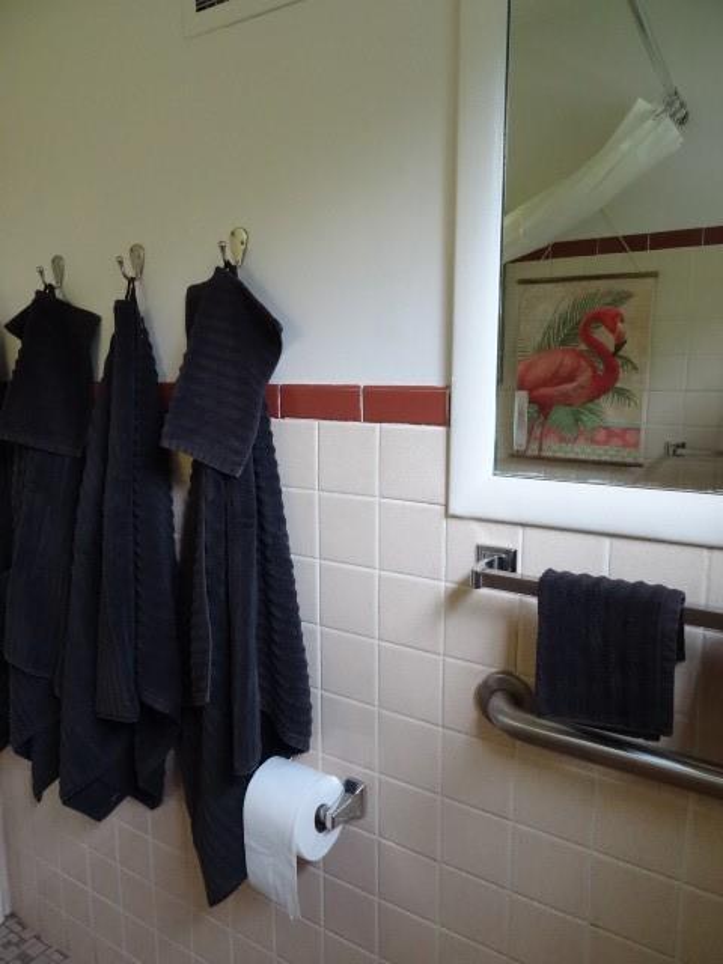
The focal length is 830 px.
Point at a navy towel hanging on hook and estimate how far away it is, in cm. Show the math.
Position in the image: (124, 594)
Edge pixels: (106, 815), (133, 286)
Size in the image = sqrt((133 - 106)^2 + (815 - 286)^2) = 530 px
Actual size ≈ 84.2 cm
Distance from the camera = focal length * actual size / size in the image = 830 * 84.2 / 530 = 131.9 cm
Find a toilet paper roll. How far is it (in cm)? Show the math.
Position in the image: (285, 826)
Edge pixels: (274, 901), (294, 762)
Size in the image = sqrt((294 - 274)^2 + (901 - 762)^2) = 140 px
Actual size ≈ 20.9 cm
Distance from the camera = focal length * actual size / size in the image = 830 * 20.9 / 140 = 123.9 cm
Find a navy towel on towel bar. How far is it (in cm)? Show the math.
Position in the image: (609, 652)
Edge pixels: (570, 573), (651, 738)
Size in the image = sqrt((651 - 570)^2 + (738 - 573)^2) = 184 px
Actual size ≈ 22.3 cm
Distance from the camera = focal length * actual size / size in the image = 830 * 22.3 / 184 = 100.6 cm
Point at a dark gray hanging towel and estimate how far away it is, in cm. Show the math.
Position in the image: (235, 573)
Edge pixels: (222, 270), (235, 884)
Size in the image = sqrt((235 - 222)^2 + (884 - 270)^2) = 614 px
Actual size ≈ 91.8 cm
Distance from the camera = focal length * actual size / size in the image = 830 * 91.8 / 614 = 124.1 cm
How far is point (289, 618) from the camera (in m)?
1.255
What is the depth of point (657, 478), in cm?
105.9
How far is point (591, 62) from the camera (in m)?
1.114
